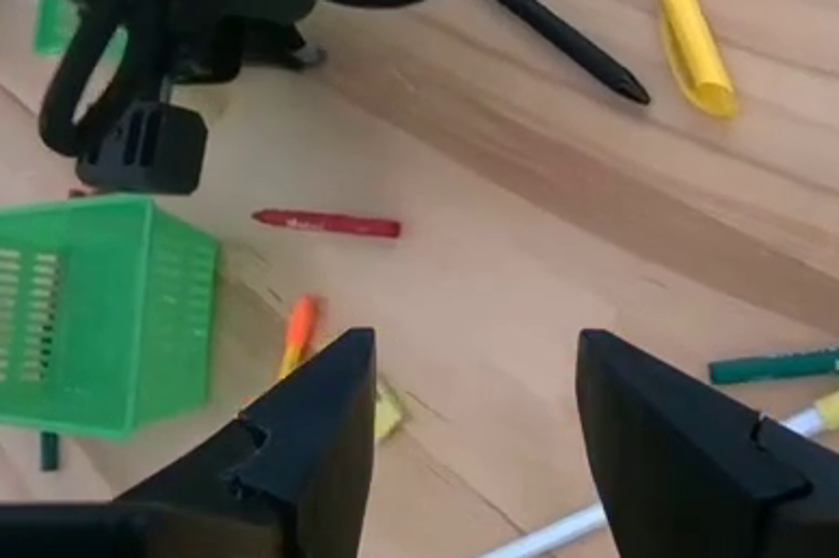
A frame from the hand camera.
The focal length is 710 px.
Lateral shift needed to align the end effector with the black pen @ (526, 7)?
Should be 1.4 inches to the right.
Lateral shift needed to align the end effector with the yellow pen @ (690, 48)?
Should be 3.6 inches to the right.
Lateral shift needed to align the end effector with the red crayon @ (316, 221)?
Should be 2.3 inches to the left.
Suppose you drive the end effector forward by 5 inches. Would you still come up short of the red crayon @ (316, 221)?
Yes
